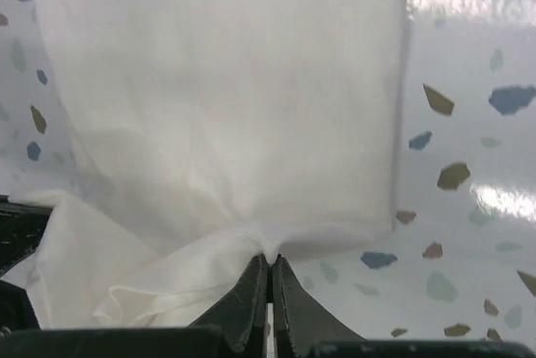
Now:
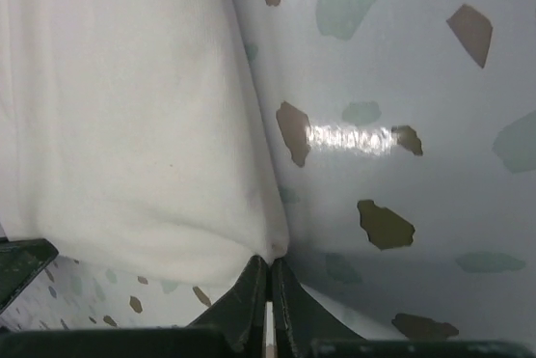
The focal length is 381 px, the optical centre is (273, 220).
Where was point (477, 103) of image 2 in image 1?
out of view
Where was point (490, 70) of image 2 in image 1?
out of view
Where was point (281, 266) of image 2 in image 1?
on the gripper
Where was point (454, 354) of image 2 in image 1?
on the gripper
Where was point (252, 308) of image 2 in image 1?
on the gripper
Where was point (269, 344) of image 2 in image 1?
moved
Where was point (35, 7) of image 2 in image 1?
out of view
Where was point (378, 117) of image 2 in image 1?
out of view
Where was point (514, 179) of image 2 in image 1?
out of view
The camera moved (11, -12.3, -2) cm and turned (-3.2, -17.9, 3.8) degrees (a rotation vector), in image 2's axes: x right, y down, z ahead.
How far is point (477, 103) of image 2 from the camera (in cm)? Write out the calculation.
In image 1: out of view, so can't triangulate
Depth ≈ 8.9 cm
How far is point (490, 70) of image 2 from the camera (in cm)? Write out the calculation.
In image 1: out of view, so can't triangulate
Depth ≈ 8.5 cm
